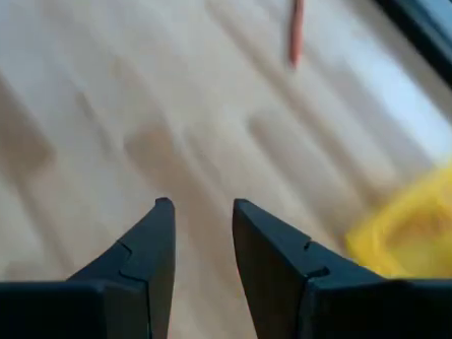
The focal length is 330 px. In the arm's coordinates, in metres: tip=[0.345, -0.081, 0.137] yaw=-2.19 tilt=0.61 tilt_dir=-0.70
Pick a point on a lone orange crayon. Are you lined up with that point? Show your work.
Lone orange crayon: at (295, 19)
Going straight down, the gripper lands at: (181, 227)
Gap right in the picture ≈ 0.104 m
Gap up in the picture ≈ 0.186 m
Picture right, in the arm's axes = (cos(yaw), sin(yaw)) = (cos(-2.19), sin(-2.19)) = (-0.580, -0.814)
Picture up, in the arm's axes = (-sin(yaw), cos(yaw)) = (0.814, -0.580)
Move = gap right · picture right + gap up · picture up = 0.104 · (-0.580, -0.814) + 0.186 · (0.814, -0.580) = (0.091, -0.193) m
Goal = tip + move = (0.345, -0.081) + (0.091, -0.193) = (0.436, -0.274) m
Length of the move = √(0.091² + (-0.193)²) = 0.213 m
Lined up (within 0.02 m)? 0.213 ≥ 0.02, so no
